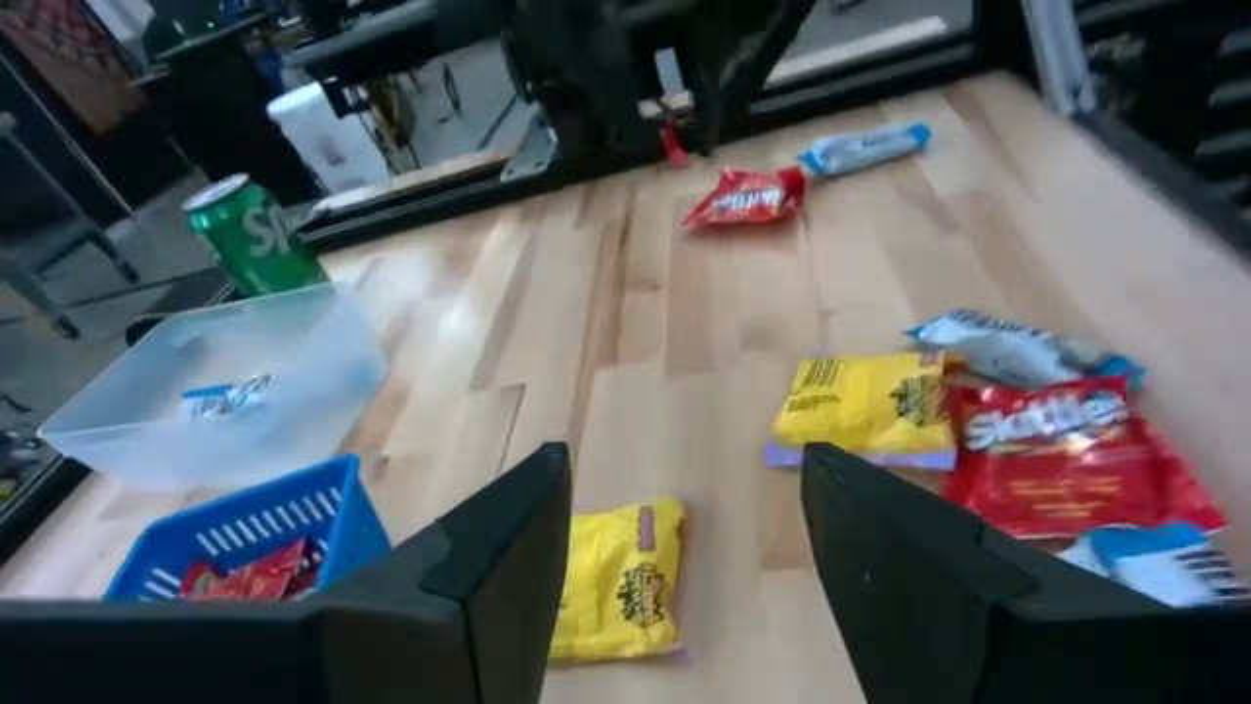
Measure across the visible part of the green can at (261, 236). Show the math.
Physical span ≈ 5.8 cm
Endpoints: (222, 264), (283, 222)
Span in the image = √((283 - 222)² + (264 - 222)²) = 74 px
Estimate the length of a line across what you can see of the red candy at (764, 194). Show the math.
Physical span ≈ 7.2 cm
Endpoints: (705, 197), (804, 192)
Span in the image = √((804 - 705)² + (197 - 192)²) = 99 px
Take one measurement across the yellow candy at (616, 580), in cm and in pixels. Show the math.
Physical span ≈ 5.6 cm
Endpoints: (614, 658), (619, 509)
Span in the image = √((619 - 614)² + (658 - 509)²) = 149 px
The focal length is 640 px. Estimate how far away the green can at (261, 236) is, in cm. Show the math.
Distance = focal length · physical span / span in the image = 640 · 5.8 / 74 = 50.2 cm
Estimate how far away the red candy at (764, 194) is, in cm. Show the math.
Distance = focal length · physical span / span in the image = 640 · 7.2 / 99 = 46.5 cm
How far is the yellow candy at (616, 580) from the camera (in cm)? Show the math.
Distance = focal length · physical span / span in the image = 640 · 5.6 / 149 = 24.1 cm
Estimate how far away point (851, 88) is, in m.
0.532
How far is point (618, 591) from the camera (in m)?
0.241
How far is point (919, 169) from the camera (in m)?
0.433
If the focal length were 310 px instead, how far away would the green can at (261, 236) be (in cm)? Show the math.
Distance = focal length · physical span / span in the image = 310 · 5.8 / 74 = 24.3 cm
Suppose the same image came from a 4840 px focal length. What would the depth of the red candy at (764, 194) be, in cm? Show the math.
Distance = focal length · physical span / span in the image = 4840 · 7.2 / 99 = 352.0 cm
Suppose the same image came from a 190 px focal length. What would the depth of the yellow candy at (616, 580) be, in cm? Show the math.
Distance = focal length · physical span / span in the image = 190 · 5.6 / 149 = 7.1 cm
